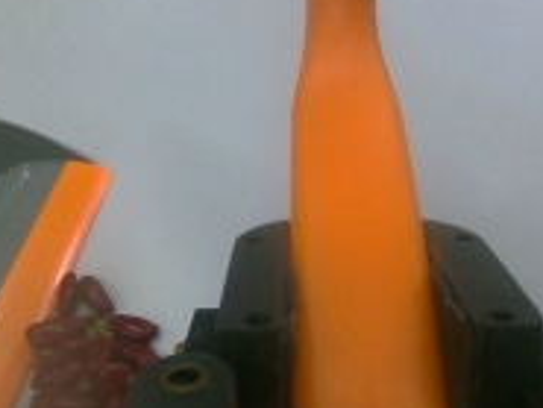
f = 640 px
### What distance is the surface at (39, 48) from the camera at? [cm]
Somewhere near 31.4 cm.

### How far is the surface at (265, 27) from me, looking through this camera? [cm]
I'd estimate 30.3 cm.

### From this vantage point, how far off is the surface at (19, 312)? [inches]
7.9 in or so.

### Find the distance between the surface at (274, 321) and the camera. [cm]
Its depth is about 7.8 cm.

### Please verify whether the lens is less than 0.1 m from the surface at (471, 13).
Nope

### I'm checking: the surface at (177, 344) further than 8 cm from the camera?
Yep

